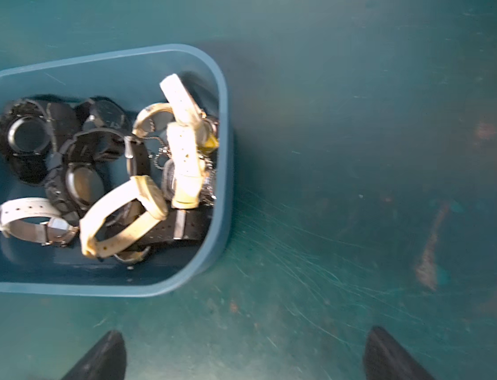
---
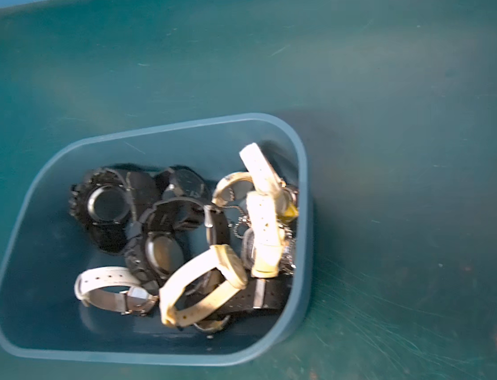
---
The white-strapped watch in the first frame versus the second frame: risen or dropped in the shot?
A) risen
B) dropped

A

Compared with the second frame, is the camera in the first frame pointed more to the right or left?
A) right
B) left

A

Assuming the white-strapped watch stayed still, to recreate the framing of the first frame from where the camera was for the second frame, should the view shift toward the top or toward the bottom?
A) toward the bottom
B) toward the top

A

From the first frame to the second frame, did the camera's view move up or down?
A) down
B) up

B

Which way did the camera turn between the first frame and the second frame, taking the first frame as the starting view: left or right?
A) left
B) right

A

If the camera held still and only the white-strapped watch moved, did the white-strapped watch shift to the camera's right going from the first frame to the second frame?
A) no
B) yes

B

